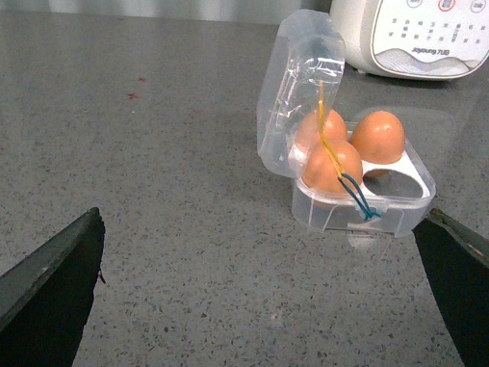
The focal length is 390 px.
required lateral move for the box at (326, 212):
right
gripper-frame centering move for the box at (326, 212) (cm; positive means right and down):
[6.0, 10.3]
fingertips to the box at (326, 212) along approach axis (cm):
12.5
